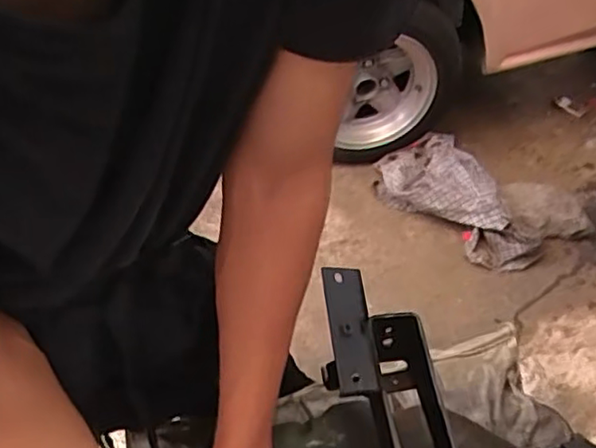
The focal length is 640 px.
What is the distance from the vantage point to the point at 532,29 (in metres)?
1.594

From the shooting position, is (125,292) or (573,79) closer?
(125,292)

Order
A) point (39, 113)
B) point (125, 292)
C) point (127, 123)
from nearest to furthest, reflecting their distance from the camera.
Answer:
point (39, 113) < point (127, 123) < point (125, 292)

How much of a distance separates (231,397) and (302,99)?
23.3cm

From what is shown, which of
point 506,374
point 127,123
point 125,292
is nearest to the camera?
point 127,123

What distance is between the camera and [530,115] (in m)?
2.023

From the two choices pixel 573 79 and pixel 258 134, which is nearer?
pixel 258 134

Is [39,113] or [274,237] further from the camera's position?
[274,237]

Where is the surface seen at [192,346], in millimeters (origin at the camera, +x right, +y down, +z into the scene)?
(-94, 109, 565)

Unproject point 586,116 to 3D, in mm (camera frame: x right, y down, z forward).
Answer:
(895, -332, 1997)

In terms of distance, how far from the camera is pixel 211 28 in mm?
280

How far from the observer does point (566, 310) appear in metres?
1.518

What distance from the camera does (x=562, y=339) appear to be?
147.0cm

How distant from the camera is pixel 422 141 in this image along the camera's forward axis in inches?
70.68

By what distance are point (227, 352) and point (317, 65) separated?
0.228 metres

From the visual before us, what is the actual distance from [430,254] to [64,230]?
135.4cm

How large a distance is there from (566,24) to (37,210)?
5.229 ft

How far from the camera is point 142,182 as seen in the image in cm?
34.0

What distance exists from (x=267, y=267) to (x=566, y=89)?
191.3 cm

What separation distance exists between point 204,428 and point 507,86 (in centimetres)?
169.9

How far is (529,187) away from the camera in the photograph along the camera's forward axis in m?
1.629

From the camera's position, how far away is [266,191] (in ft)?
1.362

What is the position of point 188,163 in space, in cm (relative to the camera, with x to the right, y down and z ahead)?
(-6.2, -3.4, 35.7)
